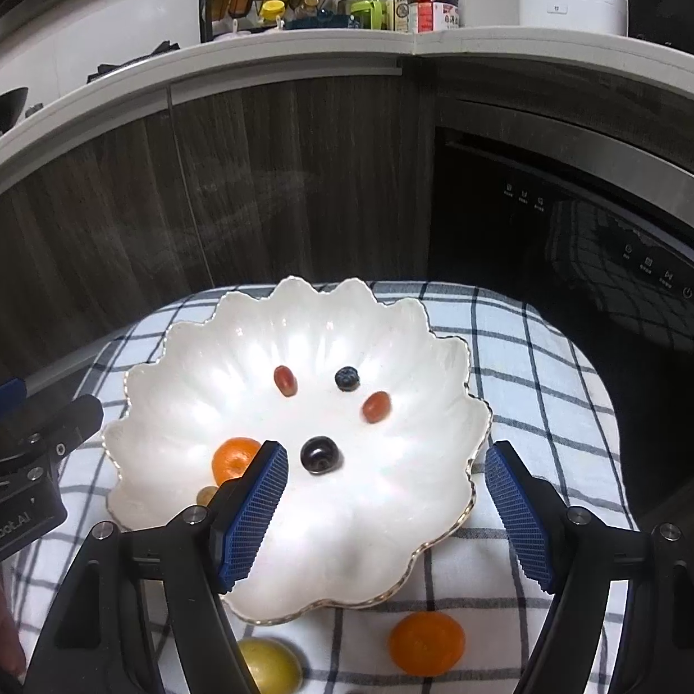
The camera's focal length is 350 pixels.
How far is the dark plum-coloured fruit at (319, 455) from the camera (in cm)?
25.5
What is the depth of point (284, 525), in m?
0.22
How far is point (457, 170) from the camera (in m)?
0.49
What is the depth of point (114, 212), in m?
0.35
